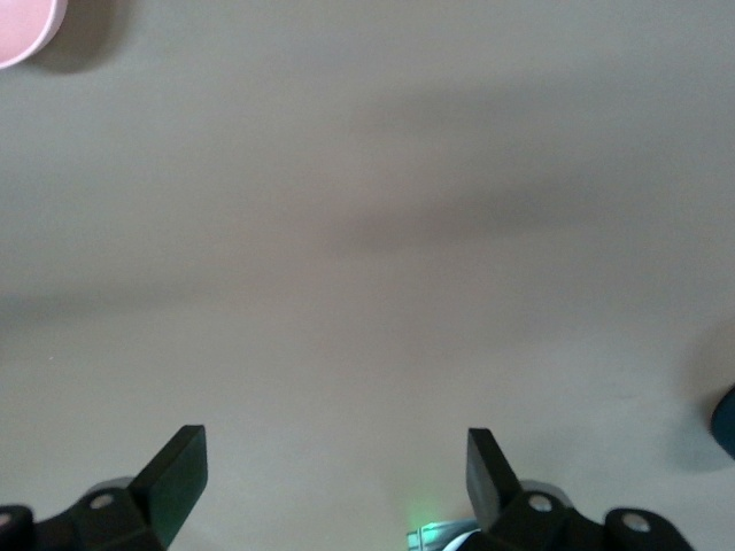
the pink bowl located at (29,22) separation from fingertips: 14.4 in.
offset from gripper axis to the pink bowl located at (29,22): 9.1 in left / 8.7 in up.
